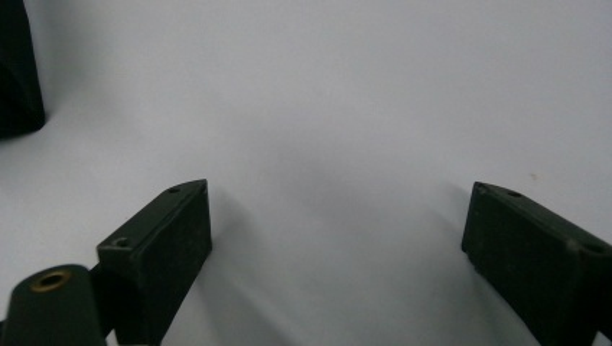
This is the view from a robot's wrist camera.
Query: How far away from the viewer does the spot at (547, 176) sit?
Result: 9.7 cm.
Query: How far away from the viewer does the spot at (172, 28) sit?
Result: 14.5 cm.
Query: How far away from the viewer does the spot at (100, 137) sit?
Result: 10.4 cm.
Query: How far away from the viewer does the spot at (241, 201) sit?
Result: 9.3 cm.
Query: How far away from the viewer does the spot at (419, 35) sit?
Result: 14.1 cm.
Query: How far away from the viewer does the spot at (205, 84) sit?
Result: 12.1 cm.
